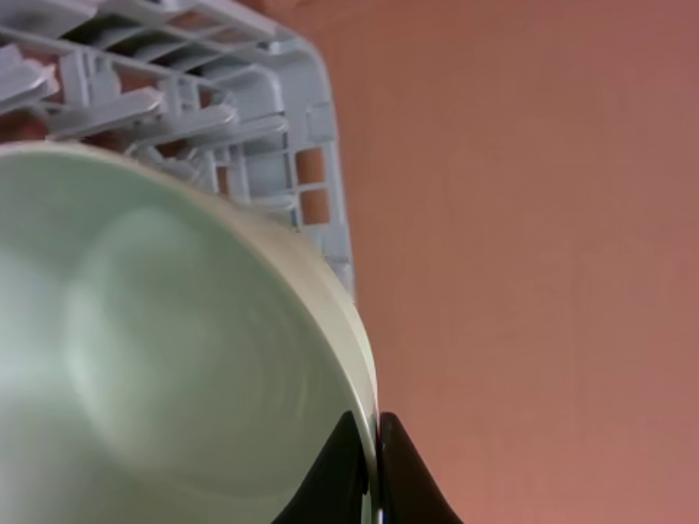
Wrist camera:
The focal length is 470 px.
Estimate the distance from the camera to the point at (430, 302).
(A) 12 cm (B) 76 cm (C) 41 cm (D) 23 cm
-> C
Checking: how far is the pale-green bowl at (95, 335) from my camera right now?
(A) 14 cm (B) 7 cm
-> A
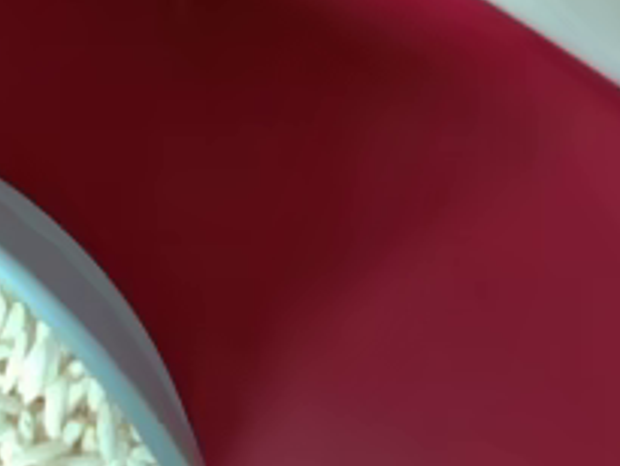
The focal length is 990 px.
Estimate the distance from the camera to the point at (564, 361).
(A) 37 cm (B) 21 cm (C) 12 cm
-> C
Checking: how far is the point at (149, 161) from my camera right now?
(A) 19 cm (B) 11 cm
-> B
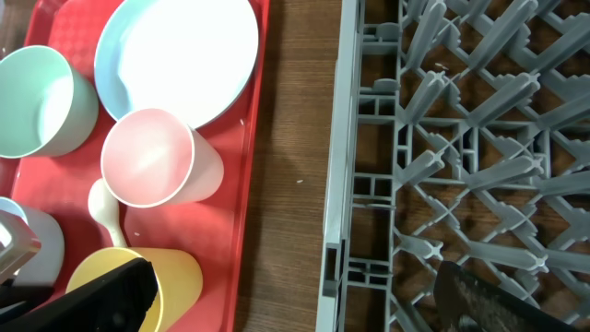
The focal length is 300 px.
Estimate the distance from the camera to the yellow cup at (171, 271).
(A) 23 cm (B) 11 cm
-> A
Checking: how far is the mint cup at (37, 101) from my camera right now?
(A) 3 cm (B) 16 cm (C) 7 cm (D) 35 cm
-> D
